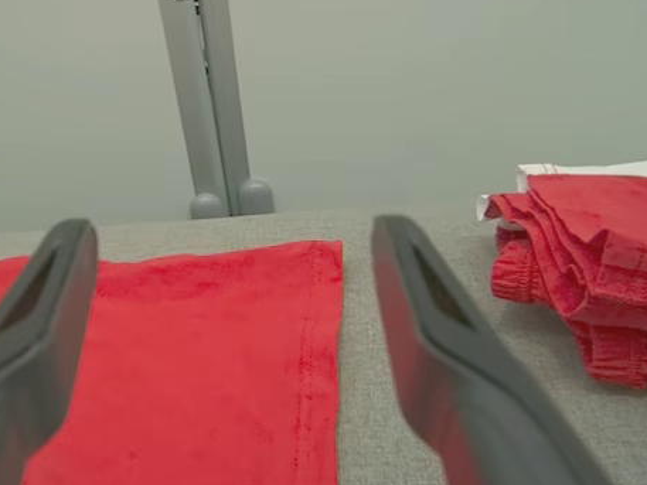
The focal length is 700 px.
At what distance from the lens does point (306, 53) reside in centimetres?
72.5

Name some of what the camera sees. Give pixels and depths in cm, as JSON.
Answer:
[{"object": "red T-shirt", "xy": [181, 470], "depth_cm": 26.8}]

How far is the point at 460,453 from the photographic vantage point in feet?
0.263

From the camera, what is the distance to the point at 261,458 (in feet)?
0.892

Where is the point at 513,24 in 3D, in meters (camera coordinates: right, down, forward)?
(0.190, -0.221, 0.727)

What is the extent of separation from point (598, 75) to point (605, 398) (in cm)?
54.3

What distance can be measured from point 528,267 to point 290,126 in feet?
1.582

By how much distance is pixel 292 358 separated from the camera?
319 mm

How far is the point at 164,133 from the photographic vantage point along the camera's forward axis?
0.747 metres

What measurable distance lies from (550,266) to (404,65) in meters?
0.469

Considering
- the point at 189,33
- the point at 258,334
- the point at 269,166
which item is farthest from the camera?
the point at 269,166

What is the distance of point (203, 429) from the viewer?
0.286m

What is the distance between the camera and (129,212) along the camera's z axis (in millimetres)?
791

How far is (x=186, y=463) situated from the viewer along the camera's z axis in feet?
0.892

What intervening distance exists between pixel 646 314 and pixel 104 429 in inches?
8.51

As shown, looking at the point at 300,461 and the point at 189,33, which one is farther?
the point at 189,33

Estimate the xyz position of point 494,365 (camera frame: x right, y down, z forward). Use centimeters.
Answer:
(1.9, 1.4, 8.3)

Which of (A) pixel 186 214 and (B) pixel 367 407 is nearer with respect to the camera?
(B) pixel 367 407
